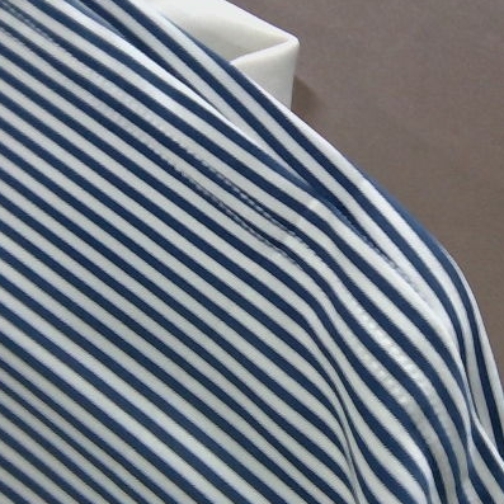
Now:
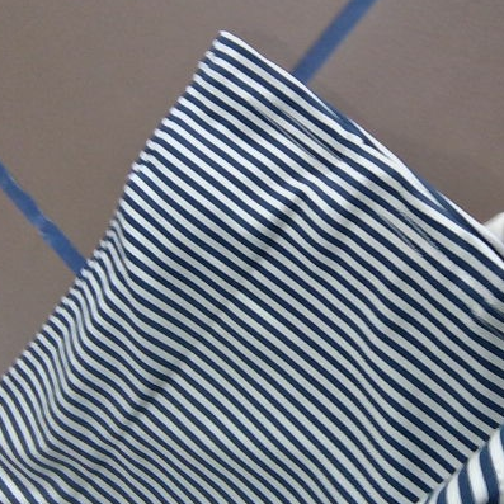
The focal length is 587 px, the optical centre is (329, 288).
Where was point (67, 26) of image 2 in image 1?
out of view
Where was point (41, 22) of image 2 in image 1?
out of view
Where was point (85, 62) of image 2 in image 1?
out of view
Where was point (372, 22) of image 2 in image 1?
out of view
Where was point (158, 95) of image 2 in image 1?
out of view
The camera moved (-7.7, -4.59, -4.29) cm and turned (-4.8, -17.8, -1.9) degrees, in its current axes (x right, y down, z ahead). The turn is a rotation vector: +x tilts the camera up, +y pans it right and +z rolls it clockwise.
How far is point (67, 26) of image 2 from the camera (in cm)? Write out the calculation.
Match in image 1: out of view, so can't triangulate
Depth by eye ≈ 30.1 cm
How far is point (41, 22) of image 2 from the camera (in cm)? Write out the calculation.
Match in image 1: out of view, so can't triangulate
Depth by eye ≈ 30.6 cm
